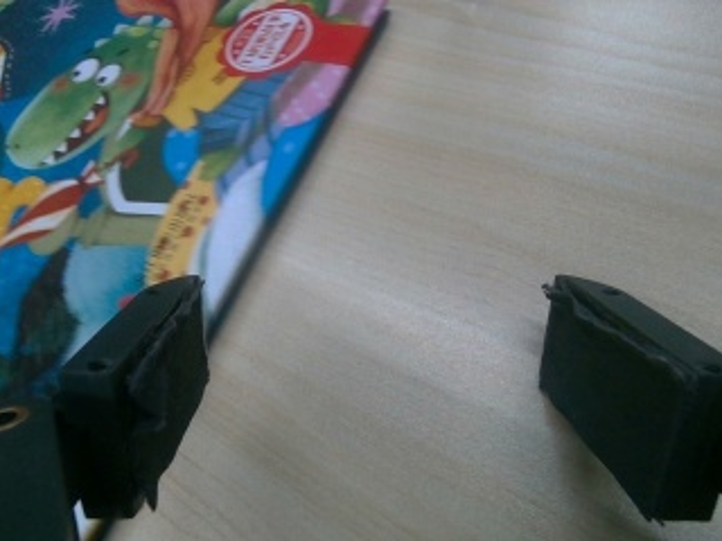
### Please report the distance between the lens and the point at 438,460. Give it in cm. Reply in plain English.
The camera depth at the point at 438,460 is 10.9cm.

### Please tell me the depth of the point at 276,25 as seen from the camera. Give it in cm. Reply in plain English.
Along the camera's viewing axis, the point at 276,25 is 18.8cm out.

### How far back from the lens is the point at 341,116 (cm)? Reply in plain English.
Looking through the camera, the point at 341,116 is about 16.0cm away.

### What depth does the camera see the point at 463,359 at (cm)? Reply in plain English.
The depth of the point at 463,359 is 11.8cm.

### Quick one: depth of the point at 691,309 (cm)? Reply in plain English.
The camera sees the point at 691,309 at a depth of 11.3cm.

